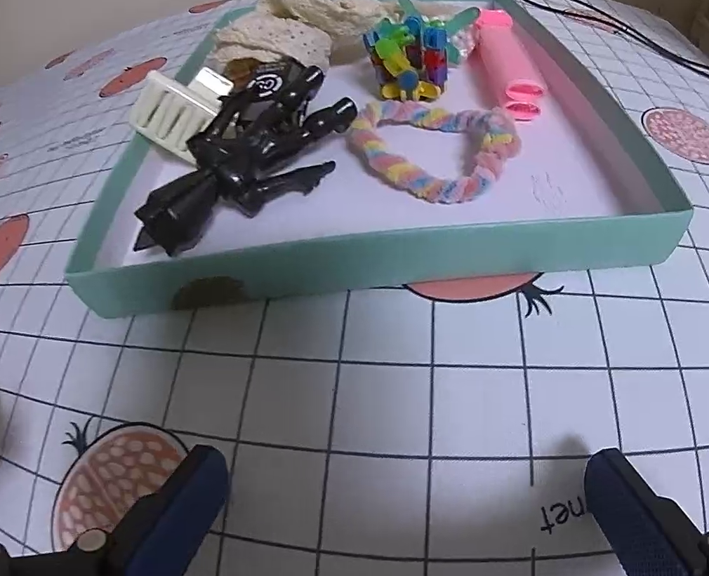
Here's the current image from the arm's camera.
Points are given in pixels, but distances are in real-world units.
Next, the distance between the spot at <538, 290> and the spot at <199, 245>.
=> 13.4 cm
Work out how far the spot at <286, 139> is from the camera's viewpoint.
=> 17.3 cm
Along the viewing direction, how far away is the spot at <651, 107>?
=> 21.3 cm
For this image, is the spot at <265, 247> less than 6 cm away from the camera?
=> No
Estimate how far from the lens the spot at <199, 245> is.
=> 17.3 cm
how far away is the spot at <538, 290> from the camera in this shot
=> 14.1 cm
